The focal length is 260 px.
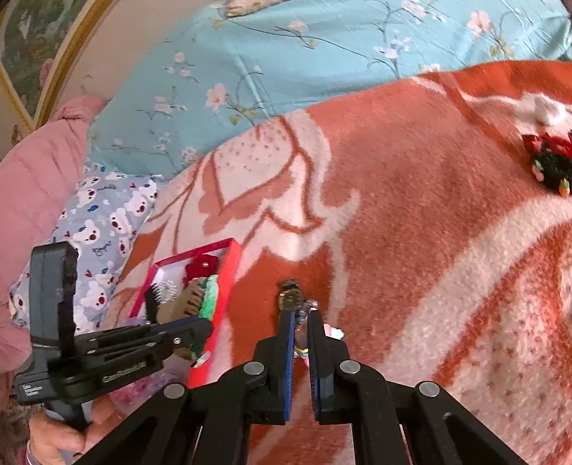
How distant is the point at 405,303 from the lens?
0.638ft

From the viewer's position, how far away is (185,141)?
588mm

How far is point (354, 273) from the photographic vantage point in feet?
0.847

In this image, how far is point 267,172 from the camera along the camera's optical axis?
474 millimetres

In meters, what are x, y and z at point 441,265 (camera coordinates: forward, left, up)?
(0.196, -0.135, -0.027)

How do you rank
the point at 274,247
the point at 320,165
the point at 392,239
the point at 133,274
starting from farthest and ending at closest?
the point at 133,274 > the point at 320,165 > the point at 274,247 > the point at 392,239

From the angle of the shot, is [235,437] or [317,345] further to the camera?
[317,345]

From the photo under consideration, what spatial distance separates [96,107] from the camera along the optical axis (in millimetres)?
698

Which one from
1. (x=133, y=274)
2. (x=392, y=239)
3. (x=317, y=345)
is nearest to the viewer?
(x=317, y=345)

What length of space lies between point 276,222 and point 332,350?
30.9 centimetres

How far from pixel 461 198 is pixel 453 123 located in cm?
15.3

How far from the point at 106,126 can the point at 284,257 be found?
698mm

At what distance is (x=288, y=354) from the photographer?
8.9 centimetres

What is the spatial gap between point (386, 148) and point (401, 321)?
0.255 meters

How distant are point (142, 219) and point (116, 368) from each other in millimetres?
635

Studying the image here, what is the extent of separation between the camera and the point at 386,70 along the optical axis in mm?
394

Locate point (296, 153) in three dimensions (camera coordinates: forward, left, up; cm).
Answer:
(45.7, -1.9, 14.4)

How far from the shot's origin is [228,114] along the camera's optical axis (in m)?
0.524

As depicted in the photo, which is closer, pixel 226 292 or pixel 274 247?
pixel 226 292

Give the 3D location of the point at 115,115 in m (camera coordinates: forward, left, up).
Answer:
(0.567, 0.486, 0.340)

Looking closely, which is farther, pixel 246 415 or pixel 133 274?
pixel 133 274

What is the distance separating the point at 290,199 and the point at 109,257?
483 mm

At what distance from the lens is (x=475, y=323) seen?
14.4 centimetres
